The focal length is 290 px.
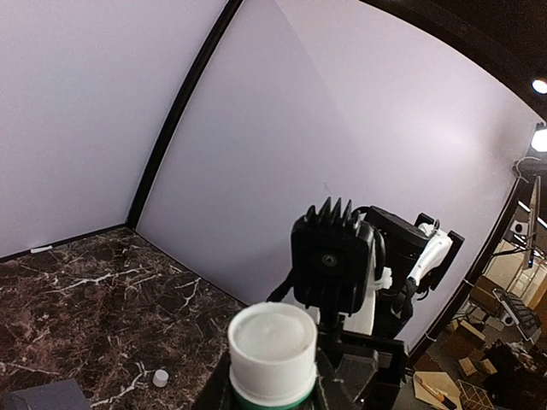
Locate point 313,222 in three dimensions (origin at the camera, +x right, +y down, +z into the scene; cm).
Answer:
(2.0, 0.7, 12.5)

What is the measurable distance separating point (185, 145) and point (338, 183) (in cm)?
47.0

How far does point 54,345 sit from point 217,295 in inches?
18.41

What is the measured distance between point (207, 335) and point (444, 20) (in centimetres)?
283.2

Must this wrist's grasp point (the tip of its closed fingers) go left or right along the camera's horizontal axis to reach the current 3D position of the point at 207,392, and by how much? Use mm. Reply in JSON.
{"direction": "left", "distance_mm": 18}

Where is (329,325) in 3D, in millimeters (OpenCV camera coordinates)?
(37, 69, 159)

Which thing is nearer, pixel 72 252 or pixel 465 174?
pixel 72 252

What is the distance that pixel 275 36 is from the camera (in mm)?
759

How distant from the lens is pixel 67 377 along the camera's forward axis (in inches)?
12.76

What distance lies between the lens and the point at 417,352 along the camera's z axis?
75.9 cm

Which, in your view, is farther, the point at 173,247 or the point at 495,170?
the point at 173,247

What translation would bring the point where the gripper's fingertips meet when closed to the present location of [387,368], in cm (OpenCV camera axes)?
(6.9, 4.1, 5.2)

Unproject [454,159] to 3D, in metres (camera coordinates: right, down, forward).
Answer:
(0.513, -0.128, 0.683)

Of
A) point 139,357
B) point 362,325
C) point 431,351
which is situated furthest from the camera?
point 431,351

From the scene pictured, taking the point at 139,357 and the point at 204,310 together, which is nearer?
the point at 139,357

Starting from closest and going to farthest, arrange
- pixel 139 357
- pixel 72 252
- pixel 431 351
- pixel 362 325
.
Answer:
1. pixel 362 325
2. pixel 139 357
3. pixel 72 252
4. pixel 431 351

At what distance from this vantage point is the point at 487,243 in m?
0.678

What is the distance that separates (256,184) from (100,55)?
529mm

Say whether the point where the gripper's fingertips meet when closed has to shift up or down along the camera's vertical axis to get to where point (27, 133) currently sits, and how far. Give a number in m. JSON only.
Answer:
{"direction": "up", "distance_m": 0.192}

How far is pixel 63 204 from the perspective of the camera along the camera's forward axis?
603 millimetres

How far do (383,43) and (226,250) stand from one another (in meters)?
0.762

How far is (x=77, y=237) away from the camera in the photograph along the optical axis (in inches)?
26.32

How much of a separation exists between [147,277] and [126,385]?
337mm

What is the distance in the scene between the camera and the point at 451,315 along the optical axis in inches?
28.20

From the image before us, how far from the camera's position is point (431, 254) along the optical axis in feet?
1.184

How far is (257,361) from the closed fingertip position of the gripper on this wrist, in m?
0.037

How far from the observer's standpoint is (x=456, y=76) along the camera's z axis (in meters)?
0.646
